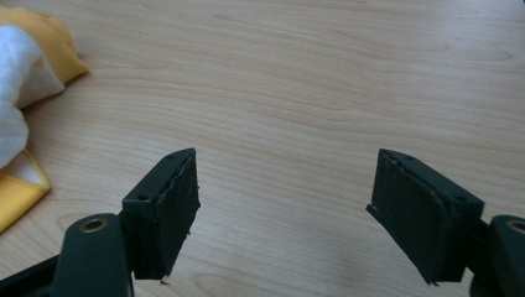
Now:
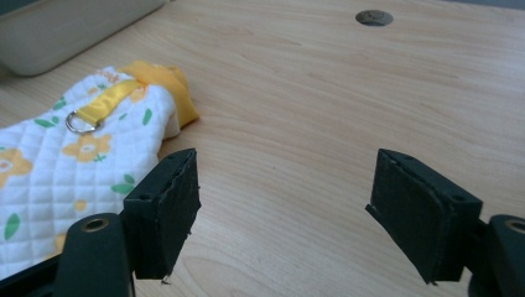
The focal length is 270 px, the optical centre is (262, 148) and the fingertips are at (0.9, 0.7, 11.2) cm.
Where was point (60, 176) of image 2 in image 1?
out of view
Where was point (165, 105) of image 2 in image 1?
[19, 47]
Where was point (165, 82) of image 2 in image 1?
[27, 26]
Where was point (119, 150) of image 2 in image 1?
out of view
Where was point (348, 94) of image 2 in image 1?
[257, 29]
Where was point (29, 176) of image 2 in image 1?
out of view
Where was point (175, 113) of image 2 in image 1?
[42, 59]
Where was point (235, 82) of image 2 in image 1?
[133, 32]
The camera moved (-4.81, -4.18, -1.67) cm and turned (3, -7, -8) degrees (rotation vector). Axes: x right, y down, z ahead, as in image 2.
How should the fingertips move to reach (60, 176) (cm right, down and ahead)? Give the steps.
Match in image 1: out of view, so can't triangulate
Depth ≈ 17.1 cm
Right of the camera = (x - centre x) × depth / focal length = (60 - 262) × 17.1 / 270 = -12.8 cm
Down from the camera = (y - centre y) × depth / focal length = (176 - 148) × 17.1 / 270 = 1.8 cm
From the fingertips = (right, down, depth) - fingertips = (-12.8, 1.8, 17.1) - (0.9, 0.7, 11.2) = (-13.7, 1.1, 5.9) cm
Between the fingers? no
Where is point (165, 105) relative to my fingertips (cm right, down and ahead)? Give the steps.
Match in image 1: (19, 47)
Lens distortion: small
Corrected for the turn = (19, 47) rotated by (-3, 7, 8) degrees = (90, 44)
Shift in x = 90 - 165 = -75 px
Pixels from centre = 90 - 262 = -172 px
Depth = (focal length × move right - pixels from centre × move ahead) / shift = (270 × (-4.81) - (-172) × (-1.67)) / (-75) = (-1298.7 - 287.24) / (-75) = -1585.94 / (-75) = 21.1 cm
Right of the camera = (x - centre x) × depth / focal length = (165 - 262) × 21.1 / 270 = -7.6 cm
Down from the camera = (y - centre y) × depth / focal length = (105 - 148) × 21.1 / 270 = -3.4 cm
From the fingertips = (right, down, depth) - fingertips = (-7.6, -3.4, 21.1) - (0.9, 0.7, 11.2) = (-8.5, -4.1, 9.9) cm
Between the fingers? no
